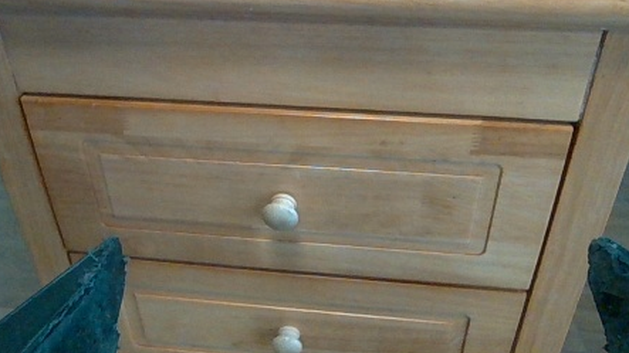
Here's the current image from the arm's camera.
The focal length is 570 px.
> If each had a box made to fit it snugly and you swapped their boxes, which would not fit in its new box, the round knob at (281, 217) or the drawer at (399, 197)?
the drawer
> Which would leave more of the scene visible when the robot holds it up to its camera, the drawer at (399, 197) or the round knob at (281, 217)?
the round knob
